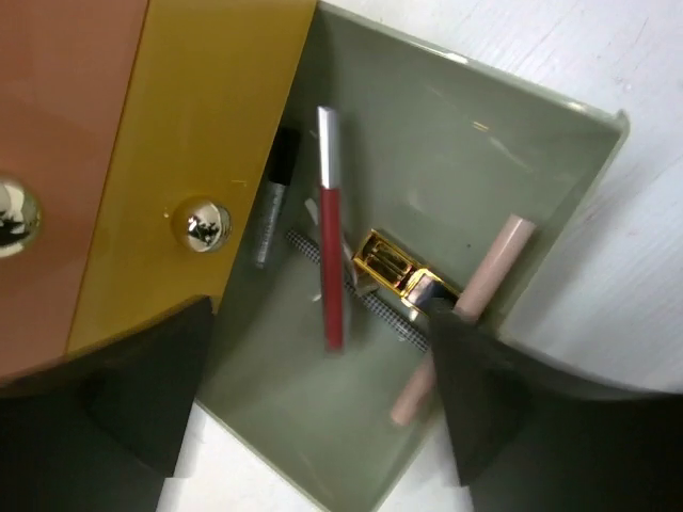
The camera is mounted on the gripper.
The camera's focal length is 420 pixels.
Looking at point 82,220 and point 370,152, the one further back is point 370,152.
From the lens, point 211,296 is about 20.8 centimeters away.
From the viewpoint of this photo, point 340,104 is 23.3 centimeters away.
